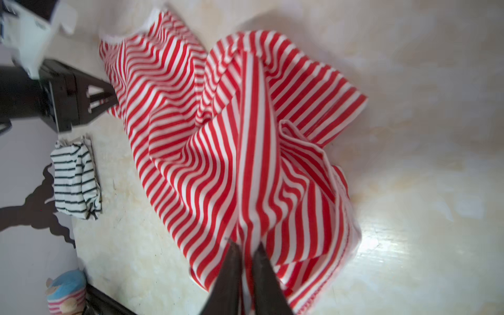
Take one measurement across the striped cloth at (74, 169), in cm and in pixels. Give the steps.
Real size ≈ 15.2 cm
Edges: (72, 143), (79, 218)
Size in the image = √((79 - 72)² + (218 - 143)²) = 75 px
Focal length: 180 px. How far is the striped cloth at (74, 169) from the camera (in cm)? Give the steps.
Distance = focal length · real size / size in the image = 180 · 15.2 / 75 = 36.5 cm
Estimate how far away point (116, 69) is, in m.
0.288
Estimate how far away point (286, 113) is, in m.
0.155
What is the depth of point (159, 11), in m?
0.238
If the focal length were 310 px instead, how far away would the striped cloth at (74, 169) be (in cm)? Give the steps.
Distance = focal length · real size / size in the image = 310 · 15.2 / 75 = 62.8 cm
